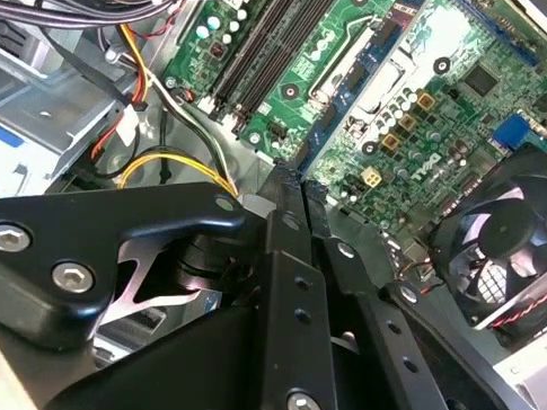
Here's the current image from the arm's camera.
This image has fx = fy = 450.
Prompt: Could you check which is nearer to the camera, the case fan at pixel x=512, y=240 or point x=434, y=233?
Response: case fan at pixel x=512, y=240

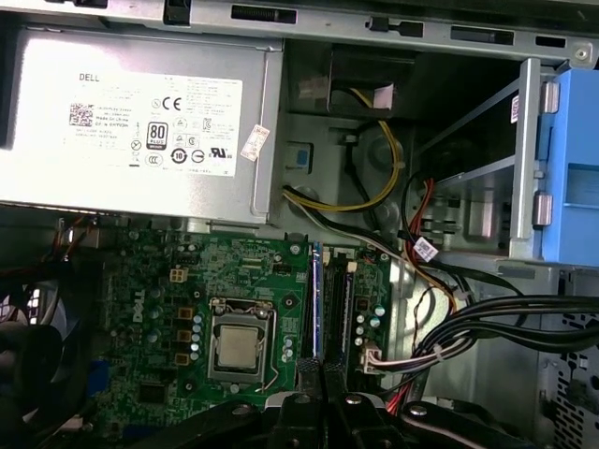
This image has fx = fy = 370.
Prompt: Could you check which is nearer to the camera, the processor socket at pixel x=239, y=346 or the grey power supply at pixel x=139, y=121?
Response: grey power supply

